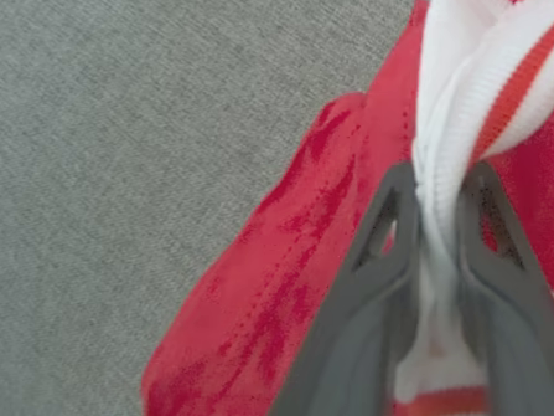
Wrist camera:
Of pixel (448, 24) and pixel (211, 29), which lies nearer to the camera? pixel (448, 24)
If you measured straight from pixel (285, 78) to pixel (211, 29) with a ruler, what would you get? 0.029 m
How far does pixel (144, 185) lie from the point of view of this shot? 0.190 m
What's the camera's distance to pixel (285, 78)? 0.178 m
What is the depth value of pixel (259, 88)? 0.180 m
